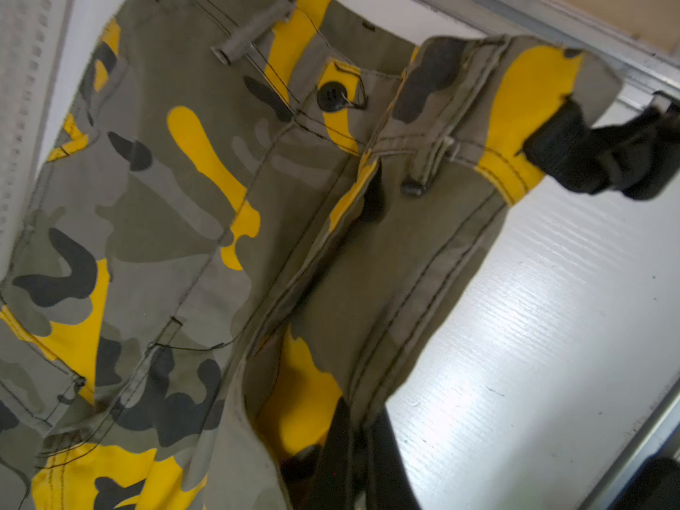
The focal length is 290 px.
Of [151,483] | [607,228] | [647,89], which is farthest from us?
[151,483]

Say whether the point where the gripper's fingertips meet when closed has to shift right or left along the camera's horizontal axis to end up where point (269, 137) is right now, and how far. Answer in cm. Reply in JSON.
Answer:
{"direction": "left", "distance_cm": 4.8}

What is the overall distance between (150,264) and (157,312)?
32mm

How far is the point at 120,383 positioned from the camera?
0.23m

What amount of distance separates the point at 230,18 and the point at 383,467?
21.6cm

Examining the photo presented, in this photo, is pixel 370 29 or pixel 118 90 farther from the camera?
pixel 118 90

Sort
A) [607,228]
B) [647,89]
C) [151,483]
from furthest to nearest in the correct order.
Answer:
1. [151,483]
2. [647,89]
3. [607,228]

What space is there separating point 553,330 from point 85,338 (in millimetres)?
335

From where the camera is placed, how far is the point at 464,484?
189 mm

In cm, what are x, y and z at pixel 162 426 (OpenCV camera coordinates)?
(-12.5, 11.4, 21.4)

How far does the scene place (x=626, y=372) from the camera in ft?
0.53

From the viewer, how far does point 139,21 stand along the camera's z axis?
18.3 cm

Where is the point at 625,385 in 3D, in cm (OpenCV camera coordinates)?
(17.1, 7.3, 16.2)

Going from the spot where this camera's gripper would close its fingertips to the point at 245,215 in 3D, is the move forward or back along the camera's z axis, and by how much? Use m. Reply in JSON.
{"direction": "forward", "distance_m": 0.093}

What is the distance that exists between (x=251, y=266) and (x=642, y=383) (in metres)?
0.25

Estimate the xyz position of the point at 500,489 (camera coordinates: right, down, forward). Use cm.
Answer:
(10.5, 14.4, 18.3)

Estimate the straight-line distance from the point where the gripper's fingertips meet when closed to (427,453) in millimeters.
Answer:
137

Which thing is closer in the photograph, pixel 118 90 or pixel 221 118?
pixel 221 118

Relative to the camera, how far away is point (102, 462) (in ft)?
0.75

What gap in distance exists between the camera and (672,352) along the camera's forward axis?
15.4 cm

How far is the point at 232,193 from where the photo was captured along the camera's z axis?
0.616 ft

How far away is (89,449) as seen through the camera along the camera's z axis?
231 mm

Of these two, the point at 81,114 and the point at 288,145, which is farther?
the point at 81,114

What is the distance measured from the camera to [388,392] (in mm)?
79

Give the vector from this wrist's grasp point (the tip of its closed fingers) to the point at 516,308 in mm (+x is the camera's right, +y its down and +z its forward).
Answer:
(106, -17, 78)

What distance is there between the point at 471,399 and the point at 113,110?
0.30m

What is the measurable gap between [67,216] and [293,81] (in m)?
0.20
